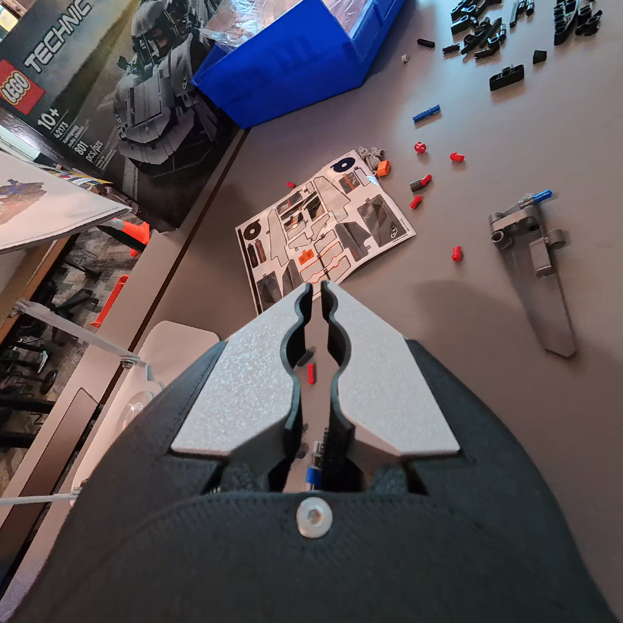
distance from the red pin @ <310, 374> to the sticker sheet @ <326, 230>	13.6 cm
the sticker sheet @ <326, 230> z-depth	27.5 cm
greater camera distance (the open booklet @ <25, 208>, the partly built grey assembly @ <533, 260>)	the open booklet
